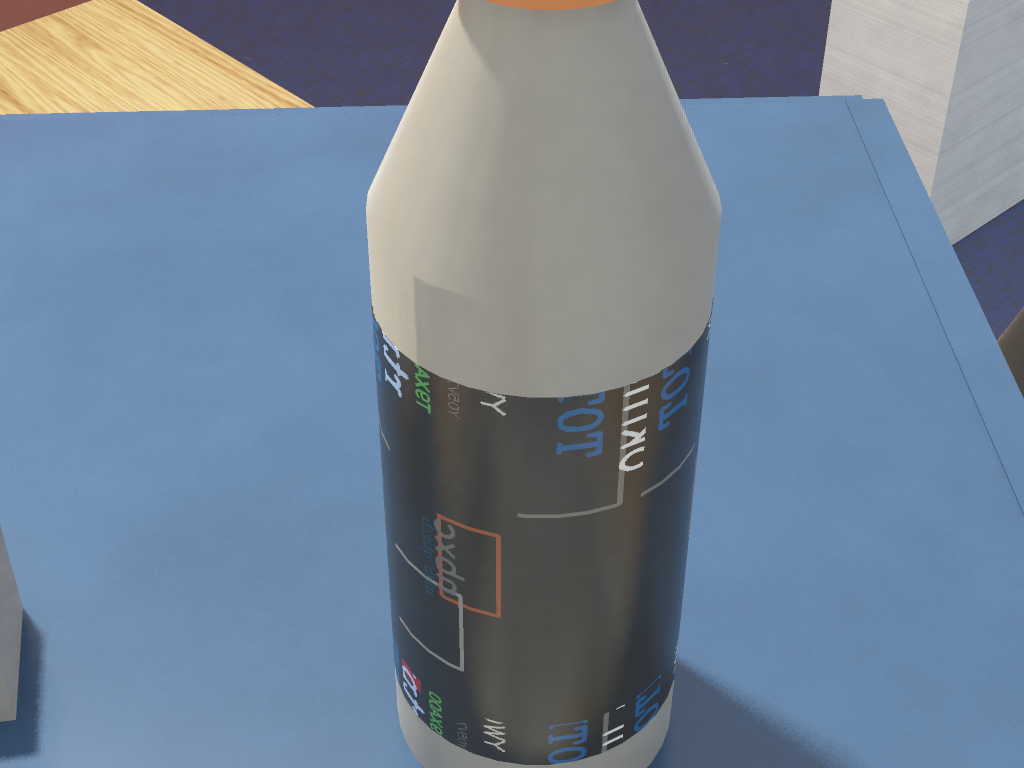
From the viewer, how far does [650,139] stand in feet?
0.771

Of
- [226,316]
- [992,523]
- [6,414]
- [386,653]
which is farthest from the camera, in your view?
[226,316]

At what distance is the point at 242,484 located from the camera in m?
0.385

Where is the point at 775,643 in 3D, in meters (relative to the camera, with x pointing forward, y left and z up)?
(0.346, -0.057, -0.056)

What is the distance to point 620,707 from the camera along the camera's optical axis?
0.981ft

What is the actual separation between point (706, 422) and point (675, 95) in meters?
0.170

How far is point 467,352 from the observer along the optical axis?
244mm

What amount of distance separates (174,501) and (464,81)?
0.181 metres

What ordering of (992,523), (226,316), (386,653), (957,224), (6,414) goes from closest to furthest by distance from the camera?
(386,653)
(992,523)
(6,414)
(226,316)
(957,224)

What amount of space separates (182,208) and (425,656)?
22.5cm

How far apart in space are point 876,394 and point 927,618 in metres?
0.077

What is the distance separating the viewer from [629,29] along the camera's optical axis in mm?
231

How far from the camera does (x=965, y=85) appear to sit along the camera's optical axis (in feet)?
7.116

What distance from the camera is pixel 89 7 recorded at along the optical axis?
4.319 feet

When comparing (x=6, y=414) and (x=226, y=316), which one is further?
(x=226, y=316)

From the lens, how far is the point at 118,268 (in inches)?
17.89

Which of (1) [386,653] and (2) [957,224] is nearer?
(1) [386,653]

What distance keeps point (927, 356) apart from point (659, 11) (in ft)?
8.696

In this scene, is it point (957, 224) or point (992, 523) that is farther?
point (957, 224)

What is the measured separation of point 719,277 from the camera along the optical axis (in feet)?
1.483

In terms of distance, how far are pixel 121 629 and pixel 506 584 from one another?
115mm

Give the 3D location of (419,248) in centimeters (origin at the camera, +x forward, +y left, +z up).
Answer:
(24.0, 1.4, 2.0)

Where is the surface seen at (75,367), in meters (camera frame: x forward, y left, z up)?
(0.419, 0.114, 0.004)
